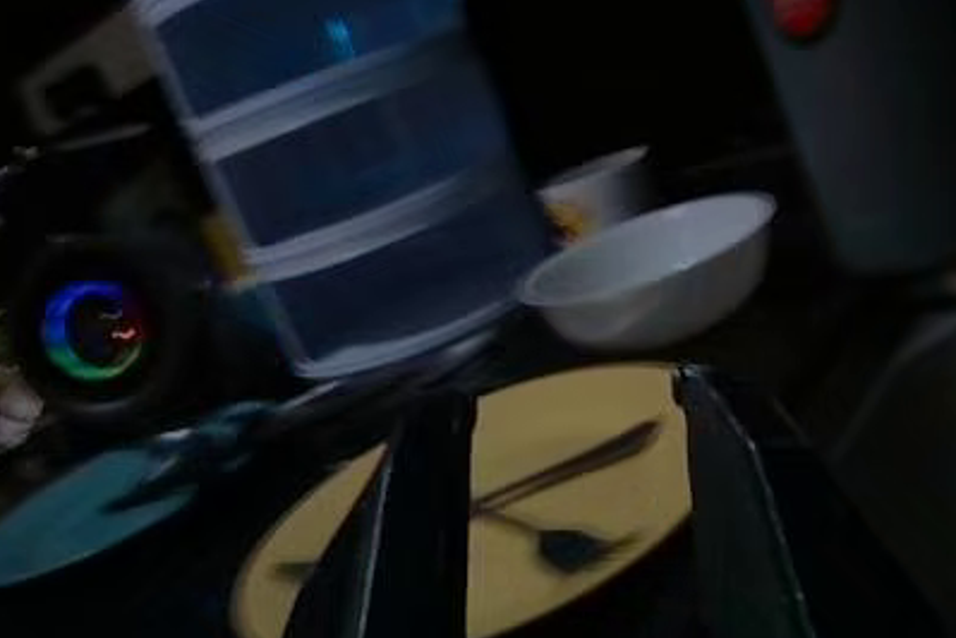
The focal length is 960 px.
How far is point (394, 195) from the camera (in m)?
0.70
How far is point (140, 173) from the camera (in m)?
0.90
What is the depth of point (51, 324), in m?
0.71
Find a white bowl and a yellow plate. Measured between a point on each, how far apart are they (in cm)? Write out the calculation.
White bowl: at (593, 305), depth: about 52.6 cm
Yellow plate: at (540, 423), depth: about 47.8 cm
Offset across the image: about 6.4 cm
Depth offset = 52.6 - 47.8 = 4.8 cm
Distance = sqrt(offset across the image^2 + depth offset^2) = sqrt(6.4^2 + 4.8^2) = 8.0 cm
